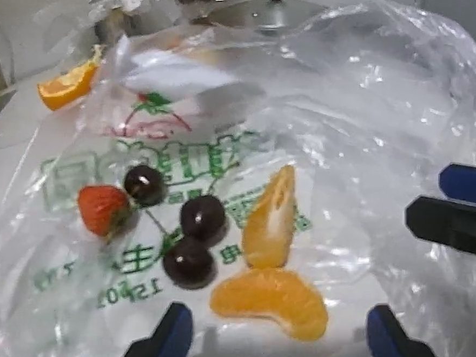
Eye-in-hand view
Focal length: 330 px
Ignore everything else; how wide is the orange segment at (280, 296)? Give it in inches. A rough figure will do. Roughly 1 in
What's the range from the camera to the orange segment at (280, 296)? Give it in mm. Roughly 155 mm
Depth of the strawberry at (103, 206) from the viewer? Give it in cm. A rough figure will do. Roughly 18 cm
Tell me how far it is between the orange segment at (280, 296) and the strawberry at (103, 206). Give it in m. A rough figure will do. Roughly 0.12 m
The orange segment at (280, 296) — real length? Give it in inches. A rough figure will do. Roughly 2 in
